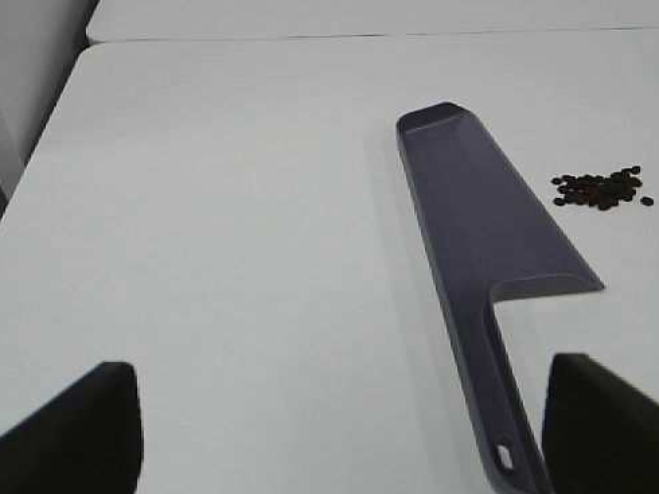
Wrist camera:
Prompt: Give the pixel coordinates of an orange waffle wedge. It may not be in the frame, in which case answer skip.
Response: skip

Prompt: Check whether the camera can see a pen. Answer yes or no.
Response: no

